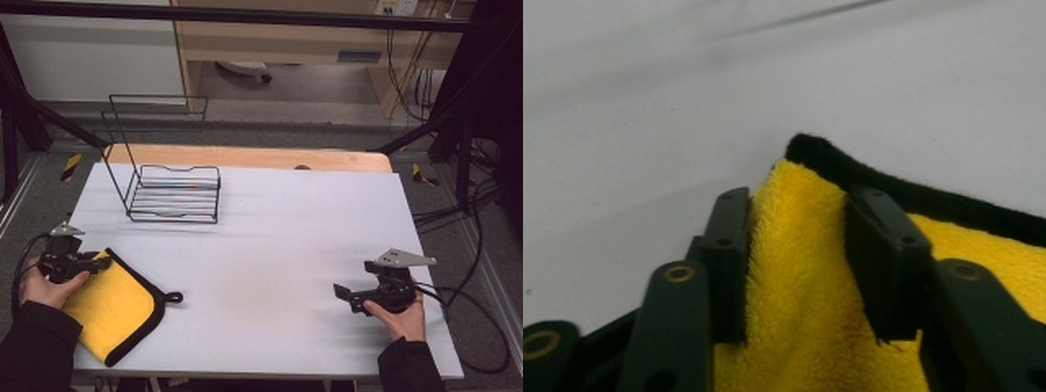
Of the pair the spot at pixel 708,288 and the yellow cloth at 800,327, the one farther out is the yellow cloth at 800,327.
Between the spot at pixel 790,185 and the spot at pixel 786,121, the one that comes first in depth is the spot at pixel 790,185.
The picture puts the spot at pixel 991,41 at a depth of 16.6 cm.
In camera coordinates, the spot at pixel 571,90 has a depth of 12.2 cm.
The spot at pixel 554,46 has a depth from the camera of 12.7 cm.
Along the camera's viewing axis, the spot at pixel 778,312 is 8.5 cm out.
